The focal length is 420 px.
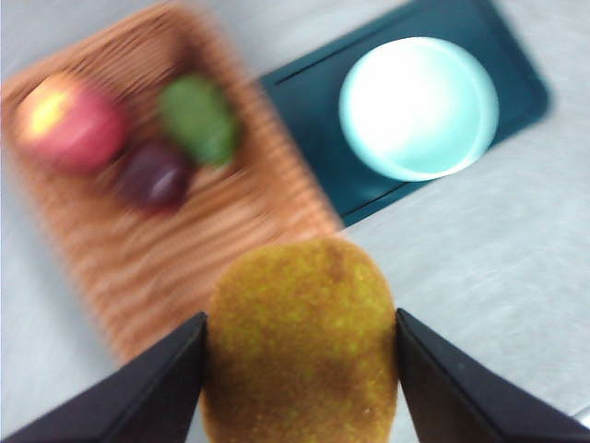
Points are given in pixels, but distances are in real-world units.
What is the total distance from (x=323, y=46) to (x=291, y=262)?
34.6cm

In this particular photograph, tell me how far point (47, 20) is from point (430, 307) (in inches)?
17.99

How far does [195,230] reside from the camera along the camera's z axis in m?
0.382

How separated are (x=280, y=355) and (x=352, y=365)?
0.059ft

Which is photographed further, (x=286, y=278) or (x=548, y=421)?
(x=286, y=278)

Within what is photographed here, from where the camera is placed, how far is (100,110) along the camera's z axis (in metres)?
0.326

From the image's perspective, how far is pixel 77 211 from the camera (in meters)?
0.346

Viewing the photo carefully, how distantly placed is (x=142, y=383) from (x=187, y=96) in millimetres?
292

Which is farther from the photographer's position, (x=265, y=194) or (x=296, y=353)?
(x=265, y=194)

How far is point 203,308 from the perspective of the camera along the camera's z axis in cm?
37.8

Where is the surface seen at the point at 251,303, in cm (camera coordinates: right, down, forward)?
(-1.3, 2.1, 10.9)

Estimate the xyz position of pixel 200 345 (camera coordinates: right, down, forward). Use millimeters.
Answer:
(-27, 33, 111)

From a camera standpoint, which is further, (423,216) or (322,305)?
(423,216)

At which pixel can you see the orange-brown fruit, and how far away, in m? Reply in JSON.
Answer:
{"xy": [300, 346], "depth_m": 0.103}

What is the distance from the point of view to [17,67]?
398mm

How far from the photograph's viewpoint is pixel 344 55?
409 mm

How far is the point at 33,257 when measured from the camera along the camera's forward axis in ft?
1.262

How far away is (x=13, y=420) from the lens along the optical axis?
371mm
